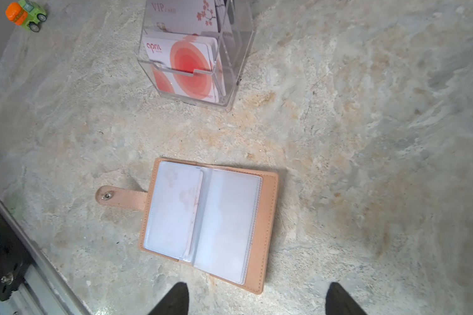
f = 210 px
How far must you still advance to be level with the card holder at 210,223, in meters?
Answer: 0.111 m
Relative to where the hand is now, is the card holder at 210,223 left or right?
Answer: Left
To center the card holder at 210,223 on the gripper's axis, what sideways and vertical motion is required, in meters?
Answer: 0.047 m left / 0.055 m down
